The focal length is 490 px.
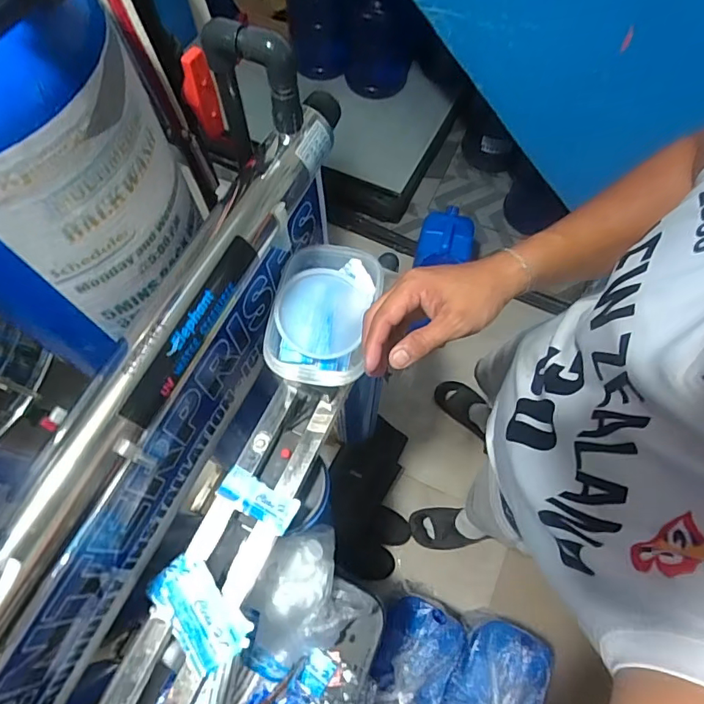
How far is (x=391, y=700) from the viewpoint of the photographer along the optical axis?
99.5 centimetres

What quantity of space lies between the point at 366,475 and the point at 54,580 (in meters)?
1.166

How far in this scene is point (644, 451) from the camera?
11.43 inches

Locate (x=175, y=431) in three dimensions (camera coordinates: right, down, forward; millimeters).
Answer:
(-182, 81, 504)

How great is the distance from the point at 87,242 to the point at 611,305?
421 mm

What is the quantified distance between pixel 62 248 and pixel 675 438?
0.457 m

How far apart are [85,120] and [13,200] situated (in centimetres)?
7.7

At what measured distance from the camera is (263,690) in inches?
26.70

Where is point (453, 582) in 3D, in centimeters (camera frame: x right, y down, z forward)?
(29.7, 67.5, 143.9)

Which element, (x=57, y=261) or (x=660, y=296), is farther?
(x=57, y=261)

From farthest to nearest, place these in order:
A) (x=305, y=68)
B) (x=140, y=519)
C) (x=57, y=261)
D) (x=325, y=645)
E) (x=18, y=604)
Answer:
(x=305, y=68), (x=325, y=645), (x=140, y=519), (x=57, y=261), (x=18, y=604)

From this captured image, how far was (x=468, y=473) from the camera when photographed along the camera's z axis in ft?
5.135

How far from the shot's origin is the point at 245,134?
544mm

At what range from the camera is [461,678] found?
3.456ft

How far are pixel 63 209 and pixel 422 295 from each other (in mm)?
296

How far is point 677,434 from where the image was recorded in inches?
10.36

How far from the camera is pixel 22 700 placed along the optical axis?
42.9cm

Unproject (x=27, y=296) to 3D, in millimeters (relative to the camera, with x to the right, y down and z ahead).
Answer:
(-302, -51, 456)

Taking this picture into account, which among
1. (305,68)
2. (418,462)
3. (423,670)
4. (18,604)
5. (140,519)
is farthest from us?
(305,68)

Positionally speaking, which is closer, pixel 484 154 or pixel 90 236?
pixel 90 236

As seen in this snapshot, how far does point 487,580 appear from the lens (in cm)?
142.2

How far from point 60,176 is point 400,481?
134.5 cm

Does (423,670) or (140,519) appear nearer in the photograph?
(140,519)
